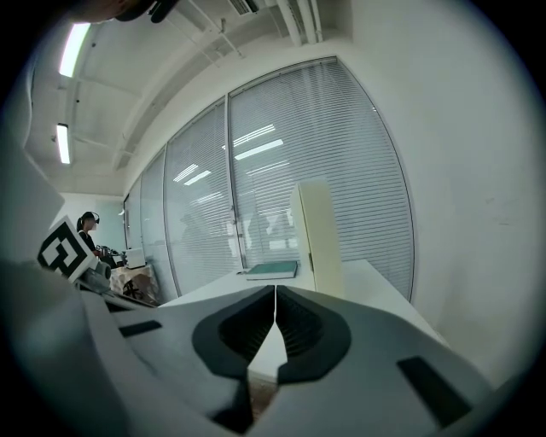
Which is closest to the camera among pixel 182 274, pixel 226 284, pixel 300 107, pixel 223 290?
pixel 223 290

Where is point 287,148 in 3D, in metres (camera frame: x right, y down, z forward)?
(0.088, -0.453, 0.759)

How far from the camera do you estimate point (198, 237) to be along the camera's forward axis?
108.1cm

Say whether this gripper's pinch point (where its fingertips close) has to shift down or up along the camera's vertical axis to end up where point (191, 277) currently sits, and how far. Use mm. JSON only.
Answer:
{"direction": "down", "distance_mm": 572}

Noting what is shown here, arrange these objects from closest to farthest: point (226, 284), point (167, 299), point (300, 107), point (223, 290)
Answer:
point (223, 290)
point (226, 284)
point (300, 107)
point (167, 299)

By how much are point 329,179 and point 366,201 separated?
23.1 centimetres

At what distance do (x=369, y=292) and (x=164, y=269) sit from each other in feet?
7.369

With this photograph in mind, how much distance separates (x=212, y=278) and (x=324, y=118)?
4.925 feet

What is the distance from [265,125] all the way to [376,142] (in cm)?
73.7

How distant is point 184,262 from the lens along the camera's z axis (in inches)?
47.41

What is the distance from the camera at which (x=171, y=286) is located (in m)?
1.400

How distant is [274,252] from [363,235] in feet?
1.723

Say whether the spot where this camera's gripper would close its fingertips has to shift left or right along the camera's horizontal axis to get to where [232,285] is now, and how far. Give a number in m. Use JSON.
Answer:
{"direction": "left", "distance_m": 0.202}

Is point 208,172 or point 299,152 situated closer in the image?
point 299,152

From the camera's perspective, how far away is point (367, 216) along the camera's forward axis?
598mm

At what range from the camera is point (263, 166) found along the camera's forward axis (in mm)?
826

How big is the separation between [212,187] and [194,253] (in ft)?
2.208

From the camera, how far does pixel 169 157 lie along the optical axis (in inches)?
53.63

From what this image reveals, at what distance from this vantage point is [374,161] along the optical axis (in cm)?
57.1

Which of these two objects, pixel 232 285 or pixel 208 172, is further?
pixel 208 172

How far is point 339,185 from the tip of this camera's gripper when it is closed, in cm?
69.8

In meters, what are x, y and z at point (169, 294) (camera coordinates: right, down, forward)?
(-1.587, 1.148, 1.465)

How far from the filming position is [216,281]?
2.213ft

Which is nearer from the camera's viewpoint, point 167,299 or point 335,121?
point 335,121

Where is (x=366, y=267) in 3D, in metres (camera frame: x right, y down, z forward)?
(0.429, 0.226, 0.506)

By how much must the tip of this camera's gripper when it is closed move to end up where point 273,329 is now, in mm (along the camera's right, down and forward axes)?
(5, 226, 160)

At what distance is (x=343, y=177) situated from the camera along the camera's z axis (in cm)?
64.2
